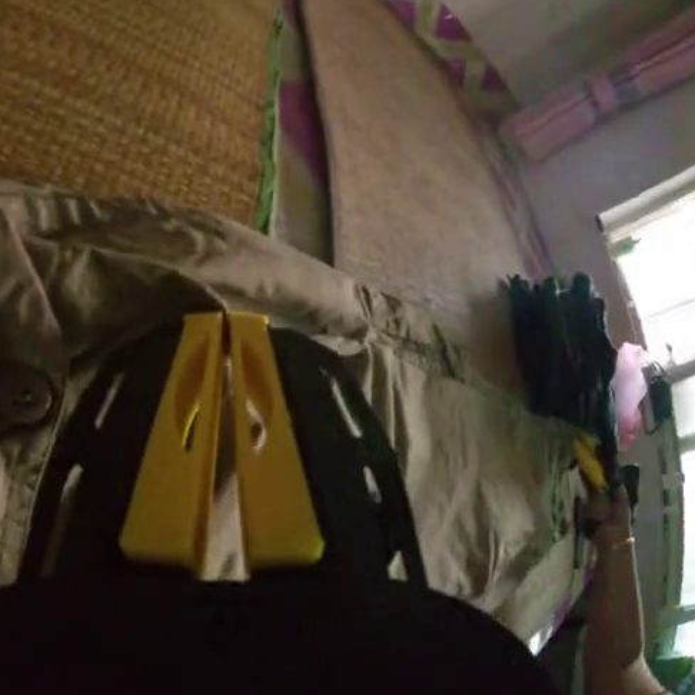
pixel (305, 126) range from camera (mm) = 600
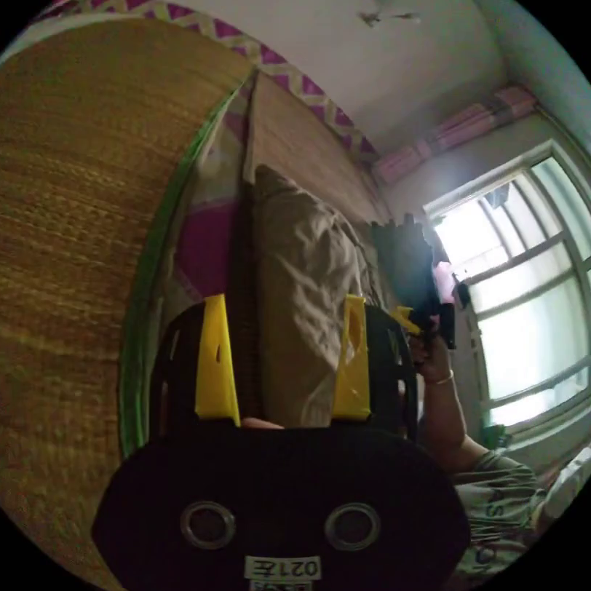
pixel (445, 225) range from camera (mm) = 1973
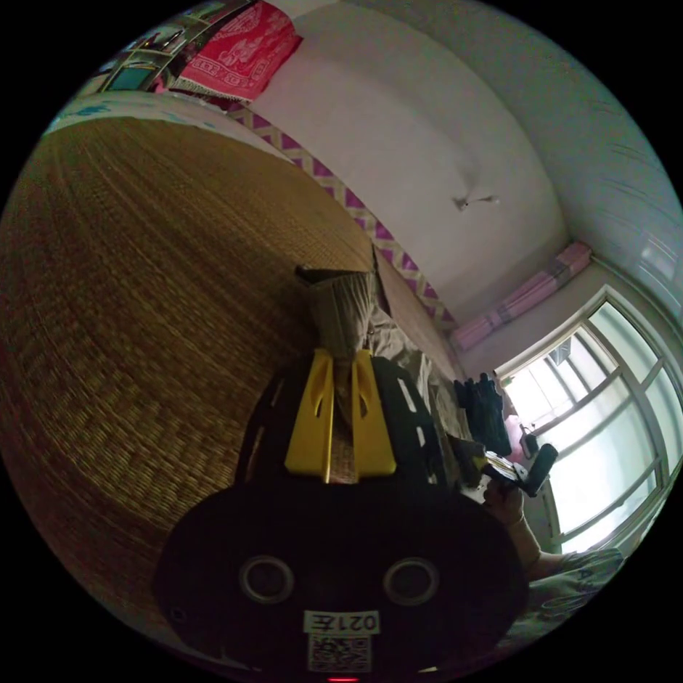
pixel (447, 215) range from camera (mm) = 1982
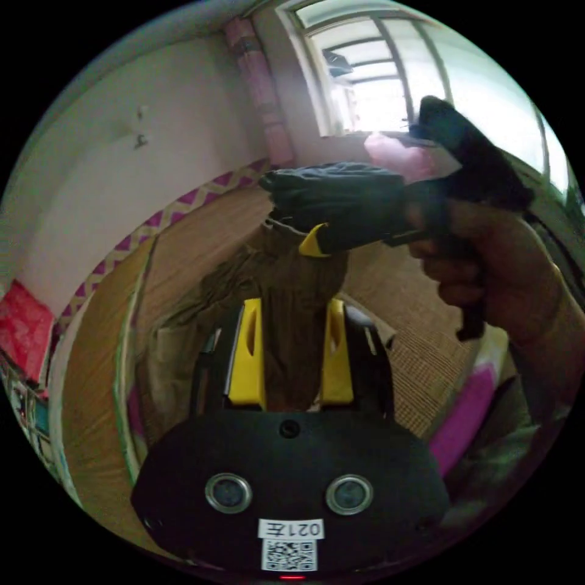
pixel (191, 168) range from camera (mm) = 1555
